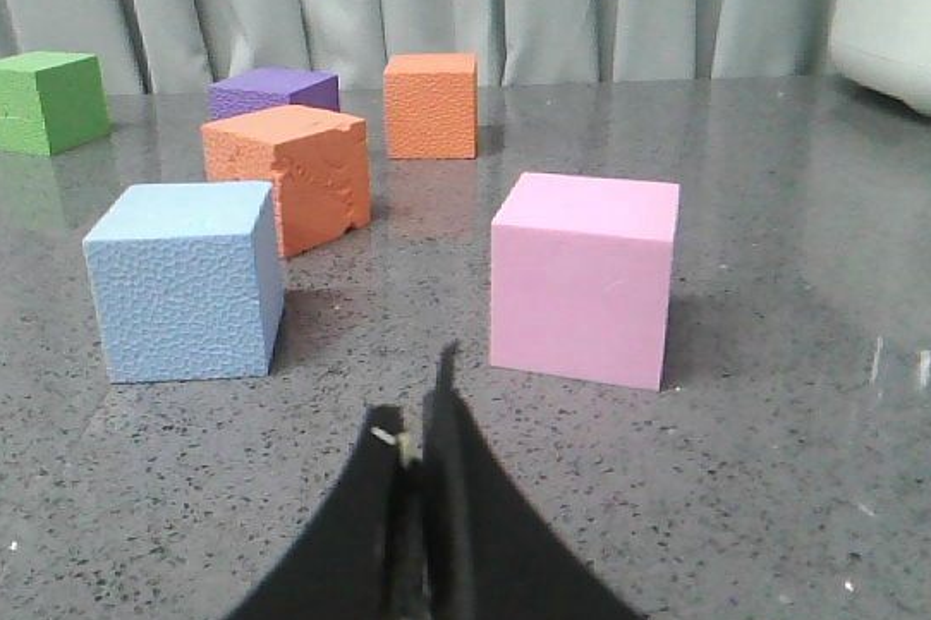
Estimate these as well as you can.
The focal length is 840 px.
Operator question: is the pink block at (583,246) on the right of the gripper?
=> Yes
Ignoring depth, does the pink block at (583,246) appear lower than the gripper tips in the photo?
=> No
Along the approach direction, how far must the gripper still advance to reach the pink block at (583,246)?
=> About 0.174 m
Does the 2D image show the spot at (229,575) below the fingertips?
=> Yes
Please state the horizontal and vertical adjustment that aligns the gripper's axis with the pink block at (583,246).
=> Right 0.058 m and down 0.035 m
